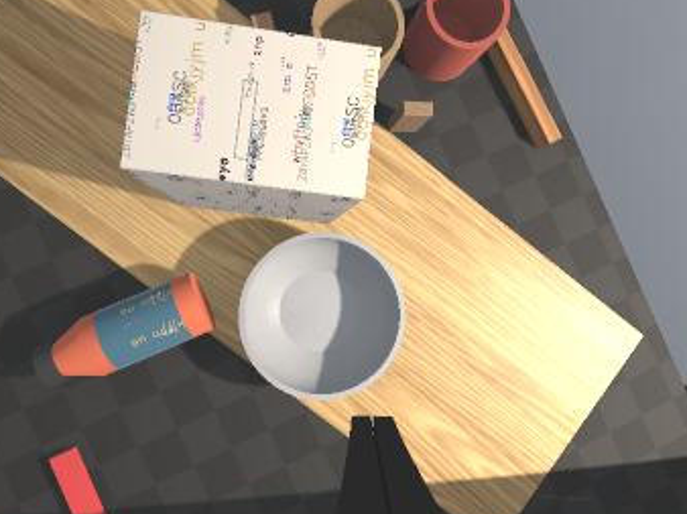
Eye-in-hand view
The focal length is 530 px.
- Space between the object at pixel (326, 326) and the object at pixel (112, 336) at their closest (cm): 2.1
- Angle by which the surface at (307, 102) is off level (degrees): 0
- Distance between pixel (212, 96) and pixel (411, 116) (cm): 18.6
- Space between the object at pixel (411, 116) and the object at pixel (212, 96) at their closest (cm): 4.1
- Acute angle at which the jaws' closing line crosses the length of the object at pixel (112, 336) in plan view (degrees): 24
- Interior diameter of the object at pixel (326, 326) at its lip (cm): 11.5
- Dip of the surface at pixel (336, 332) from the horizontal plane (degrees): 1
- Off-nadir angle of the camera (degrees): 7
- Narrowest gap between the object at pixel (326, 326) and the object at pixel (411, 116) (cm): 9.7
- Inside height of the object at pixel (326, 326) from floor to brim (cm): 3.7
